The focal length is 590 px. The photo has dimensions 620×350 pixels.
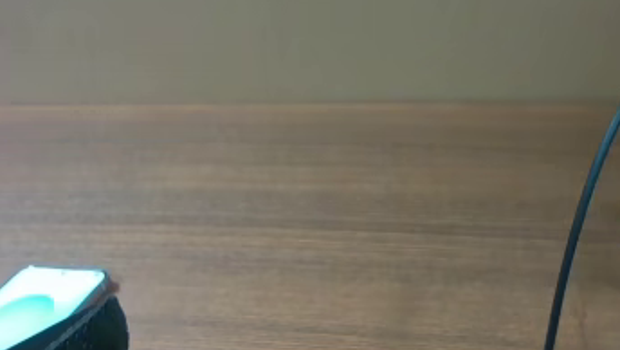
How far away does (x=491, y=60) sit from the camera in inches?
23.05

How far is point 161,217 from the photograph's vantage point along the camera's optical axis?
49.5cm

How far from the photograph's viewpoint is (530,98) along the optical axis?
1.957ft

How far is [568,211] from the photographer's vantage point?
420 mm

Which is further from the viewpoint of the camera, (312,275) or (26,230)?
(26,230)

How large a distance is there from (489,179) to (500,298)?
14.1 cm

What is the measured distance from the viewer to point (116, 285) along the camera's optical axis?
1.402 feet

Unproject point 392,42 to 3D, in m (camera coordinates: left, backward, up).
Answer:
(-0.086, -0.602, 0.139)

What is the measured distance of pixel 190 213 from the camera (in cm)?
49.1

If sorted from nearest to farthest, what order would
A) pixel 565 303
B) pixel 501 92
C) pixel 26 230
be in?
pixel 565 303 < pixel 26 230 < pixel 501 92

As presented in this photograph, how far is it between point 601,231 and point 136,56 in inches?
20.55

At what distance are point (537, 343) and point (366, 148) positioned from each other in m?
0.27

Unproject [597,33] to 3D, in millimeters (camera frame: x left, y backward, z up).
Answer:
(-289, -543, 142)

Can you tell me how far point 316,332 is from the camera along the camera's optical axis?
0.36 m

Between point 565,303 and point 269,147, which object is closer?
point 565,303

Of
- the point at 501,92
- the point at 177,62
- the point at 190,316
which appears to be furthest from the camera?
the point at 177,62

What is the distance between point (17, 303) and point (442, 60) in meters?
0.42

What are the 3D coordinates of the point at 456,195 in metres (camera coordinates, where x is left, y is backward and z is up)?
(-0.118, -0.460, -0.017)

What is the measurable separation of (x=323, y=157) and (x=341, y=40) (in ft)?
0.48

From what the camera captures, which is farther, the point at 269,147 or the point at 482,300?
the point at 269,147

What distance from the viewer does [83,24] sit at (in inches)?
26.71

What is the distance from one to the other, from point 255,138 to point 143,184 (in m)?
0.12

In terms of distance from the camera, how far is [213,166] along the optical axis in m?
0.56
